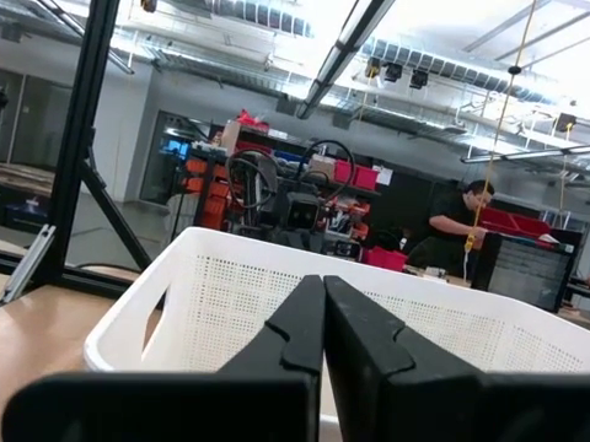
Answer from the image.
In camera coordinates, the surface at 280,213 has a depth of twenty-four inches.
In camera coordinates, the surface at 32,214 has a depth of one hundred twenty-eight inches.
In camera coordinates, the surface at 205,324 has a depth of fifteen inches.
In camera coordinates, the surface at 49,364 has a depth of eighteen inches.
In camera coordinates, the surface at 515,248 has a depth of ninety-one inches.
